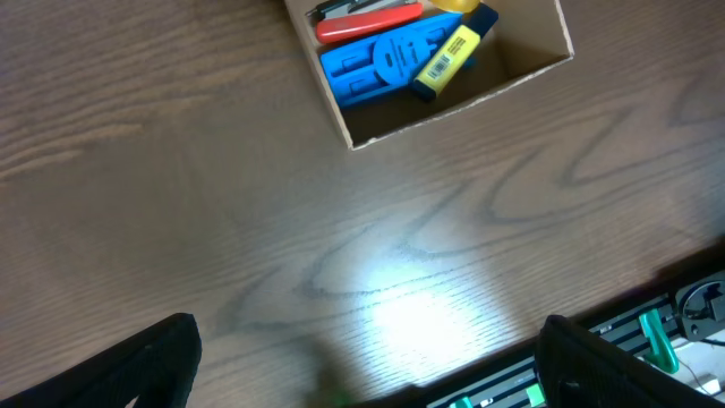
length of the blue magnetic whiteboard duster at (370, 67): 0.115 m
